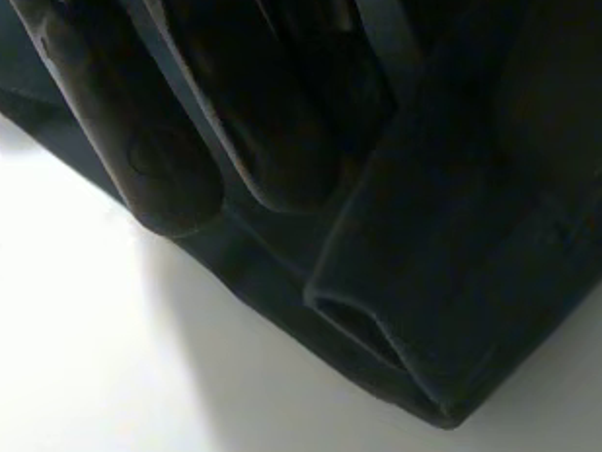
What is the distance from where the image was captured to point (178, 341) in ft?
0.51

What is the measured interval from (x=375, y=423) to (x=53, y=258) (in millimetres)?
103

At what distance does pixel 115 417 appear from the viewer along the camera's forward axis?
0.15 metres

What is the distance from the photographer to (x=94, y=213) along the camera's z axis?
0.20 m

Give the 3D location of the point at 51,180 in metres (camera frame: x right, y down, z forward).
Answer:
(-0.069, -0.013, 0.220)

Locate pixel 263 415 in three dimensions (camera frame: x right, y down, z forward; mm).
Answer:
(-6, 33, 136)

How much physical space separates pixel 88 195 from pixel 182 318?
6.2 cm

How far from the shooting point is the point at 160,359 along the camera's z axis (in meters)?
0.15

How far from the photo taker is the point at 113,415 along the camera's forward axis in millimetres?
151

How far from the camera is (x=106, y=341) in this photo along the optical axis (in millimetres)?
166

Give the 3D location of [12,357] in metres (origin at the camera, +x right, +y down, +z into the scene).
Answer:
(-0.063, 0.029, 0.176)

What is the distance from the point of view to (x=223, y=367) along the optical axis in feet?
0.48

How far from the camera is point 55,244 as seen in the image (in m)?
0.20

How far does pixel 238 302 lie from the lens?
15.7cm
